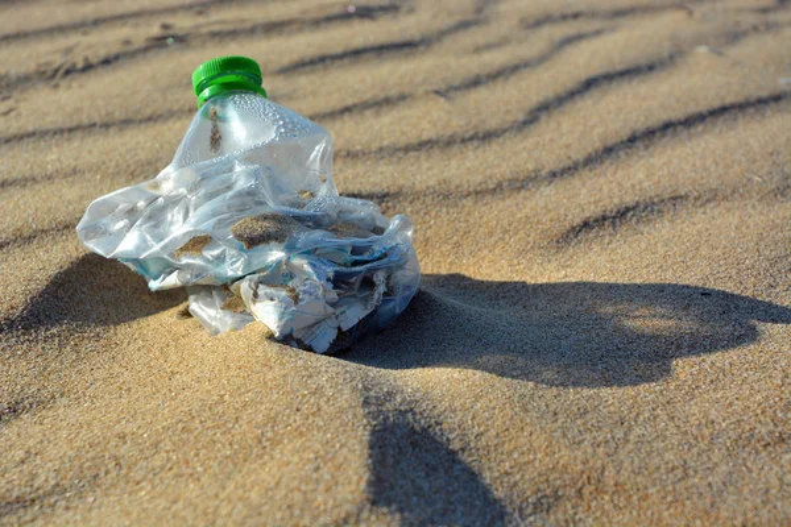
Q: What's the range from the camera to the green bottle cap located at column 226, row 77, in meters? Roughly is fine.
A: 0.55
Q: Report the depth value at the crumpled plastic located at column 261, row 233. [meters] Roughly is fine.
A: 0.52
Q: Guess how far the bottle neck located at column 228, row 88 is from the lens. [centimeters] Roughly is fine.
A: 55
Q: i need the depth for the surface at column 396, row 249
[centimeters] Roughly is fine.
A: 53
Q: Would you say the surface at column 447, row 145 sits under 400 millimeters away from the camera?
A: no
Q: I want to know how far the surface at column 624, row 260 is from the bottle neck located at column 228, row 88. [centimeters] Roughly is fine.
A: 20
